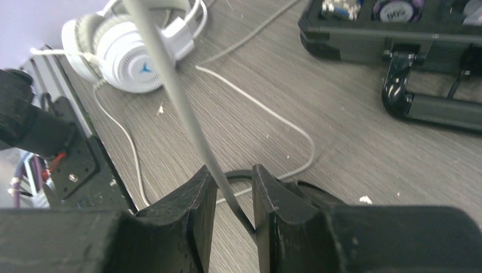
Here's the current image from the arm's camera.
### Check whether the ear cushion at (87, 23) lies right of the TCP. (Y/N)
N

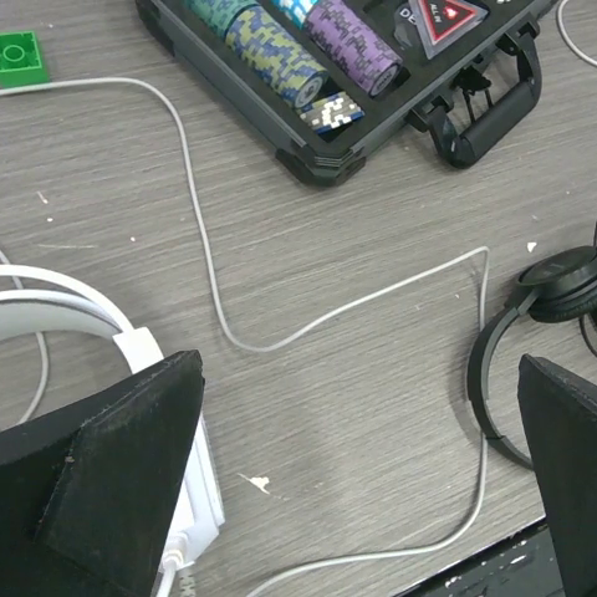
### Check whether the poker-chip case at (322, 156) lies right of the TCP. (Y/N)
N

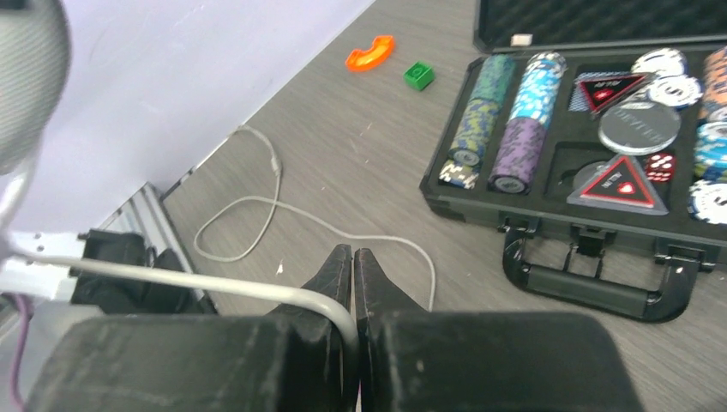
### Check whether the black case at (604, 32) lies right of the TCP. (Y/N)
Y

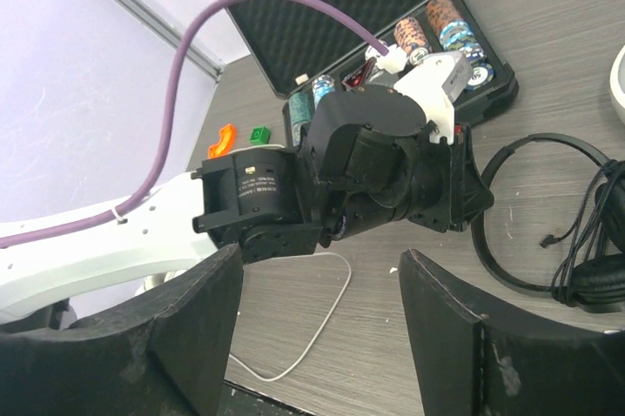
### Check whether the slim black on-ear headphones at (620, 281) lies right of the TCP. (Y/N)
Y

